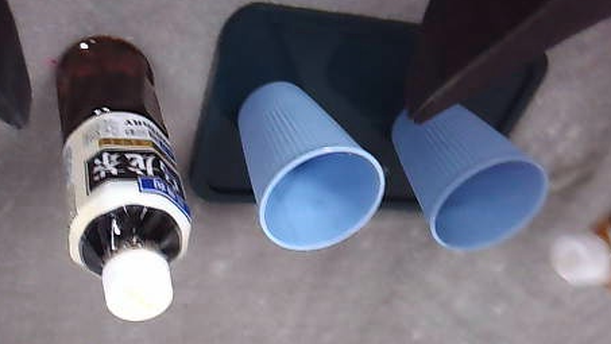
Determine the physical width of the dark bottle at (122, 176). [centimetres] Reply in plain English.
Maybe 5.6 cm.

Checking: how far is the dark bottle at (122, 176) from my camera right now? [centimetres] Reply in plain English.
Maybe 28.6 cm.

